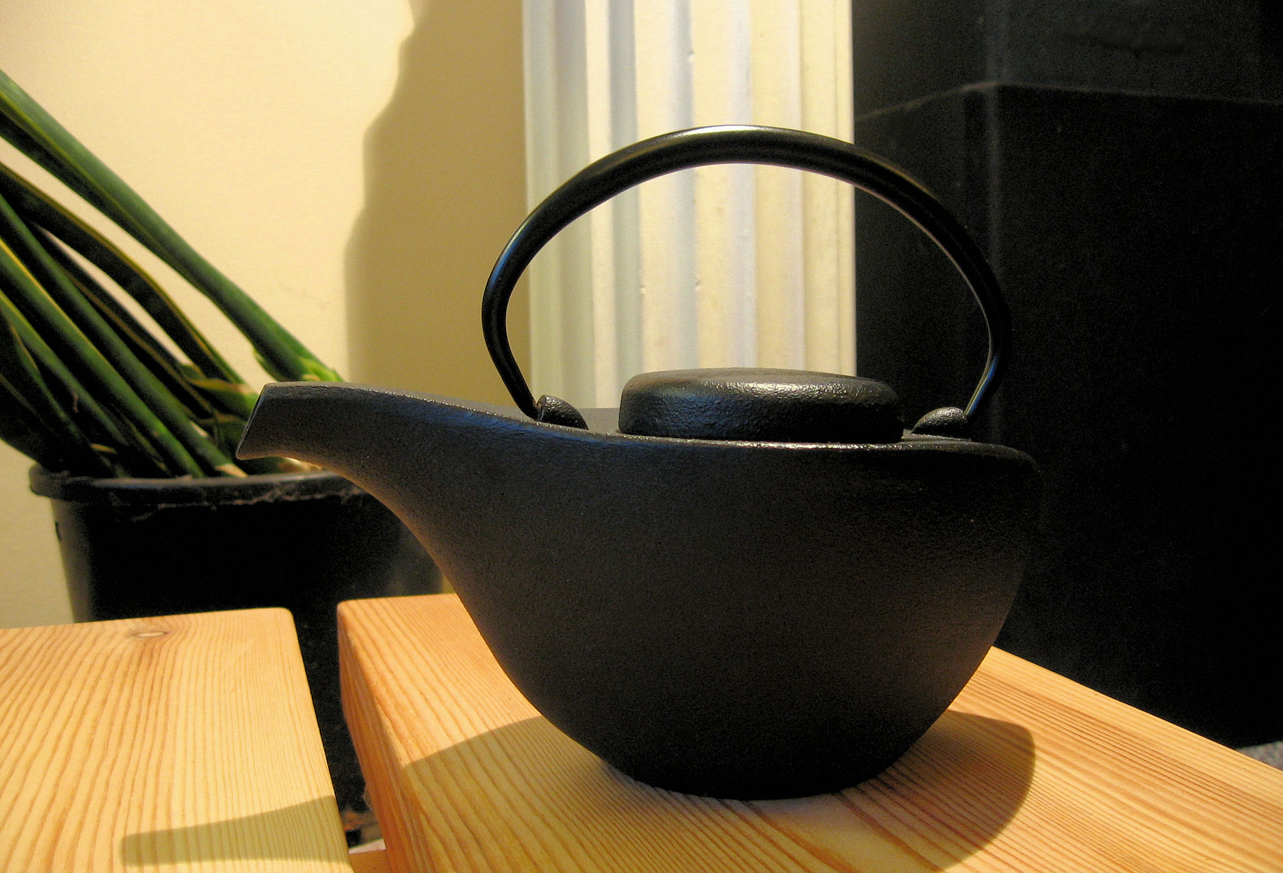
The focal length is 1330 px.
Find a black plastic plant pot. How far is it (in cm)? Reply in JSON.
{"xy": [239, 560], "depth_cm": 68.8}
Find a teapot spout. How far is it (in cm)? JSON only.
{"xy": [352, 426], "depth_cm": 34.5}
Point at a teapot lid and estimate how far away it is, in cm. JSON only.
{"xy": [761, 406], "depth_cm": 33.1}
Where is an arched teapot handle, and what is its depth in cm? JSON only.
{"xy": [739, 152], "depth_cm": 36.1}
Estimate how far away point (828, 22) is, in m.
0.914
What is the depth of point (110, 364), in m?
0.676
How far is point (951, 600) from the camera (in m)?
0.332
